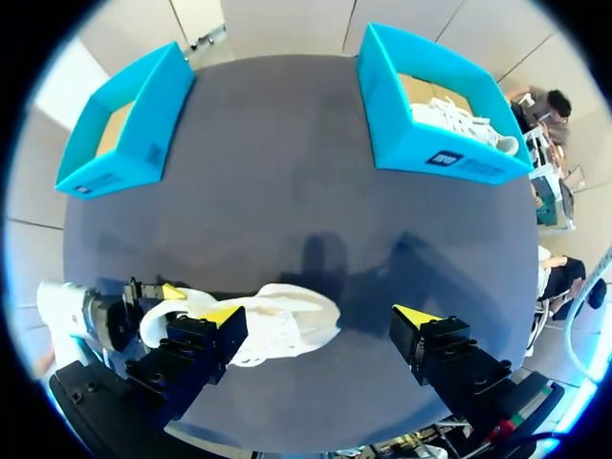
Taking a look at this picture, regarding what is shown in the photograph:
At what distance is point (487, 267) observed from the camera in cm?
34.0

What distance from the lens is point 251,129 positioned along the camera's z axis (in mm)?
317

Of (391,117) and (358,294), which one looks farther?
(358,294)

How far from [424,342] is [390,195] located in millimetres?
294

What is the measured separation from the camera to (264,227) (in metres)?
0.305

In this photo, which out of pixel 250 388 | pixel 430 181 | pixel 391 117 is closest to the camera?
pixel 391 117

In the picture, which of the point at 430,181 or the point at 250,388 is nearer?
the point at 250,388

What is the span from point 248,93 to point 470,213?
53.8 centimetres

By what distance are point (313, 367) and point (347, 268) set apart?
18.4 centimetres

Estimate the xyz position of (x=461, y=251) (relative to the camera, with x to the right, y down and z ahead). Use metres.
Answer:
(0.289, 0.032, 0.335)

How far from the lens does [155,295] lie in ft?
0.717

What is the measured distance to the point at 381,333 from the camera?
307 mm

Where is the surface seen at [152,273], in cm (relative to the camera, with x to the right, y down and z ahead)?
(-31.2, 7.1, 27.7)

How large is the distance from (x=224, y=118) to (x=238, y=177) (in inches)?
5.62

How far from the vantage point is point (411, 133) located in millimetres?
212

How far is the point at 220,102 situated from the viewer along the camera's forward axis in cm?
31.7

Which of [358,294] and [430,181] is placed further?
[430,181]

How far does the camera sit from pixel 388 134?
0.862ft

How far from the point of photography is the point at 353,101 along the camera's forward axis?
342 mm

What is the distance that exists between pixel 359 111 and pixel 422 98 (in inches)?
7.65

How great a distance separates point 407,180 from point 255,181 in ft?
0.877

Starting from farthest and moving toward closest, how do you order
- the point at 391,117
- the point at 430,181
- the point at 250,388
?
1. the point at 430,181
2. the point at 250,388
3. the point at 391,117

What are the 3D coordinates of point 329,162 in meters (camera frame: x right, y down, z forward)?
(0.017, -0.123, 0.324)
